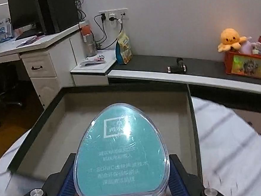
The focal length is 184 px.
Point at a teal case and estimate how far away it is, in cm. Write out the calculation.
Location: (122, 155)
Opposite edges: (74, 160), (168, 156)
Size in the image = sqrt((168 - 74)**2 + (160 - 156)**2) = 94 px
True size ~ 5.0 cm
Depth = focal length * true size / size in the image = 184 * 5.0 / 94 = 9.8 cm
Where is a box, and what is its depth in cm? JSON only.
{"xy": [55, 137], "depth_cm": 36.1}
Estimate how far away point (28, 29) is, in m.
1.60
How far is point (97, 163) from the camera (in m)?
0.09
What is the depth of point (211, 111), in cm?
35.5
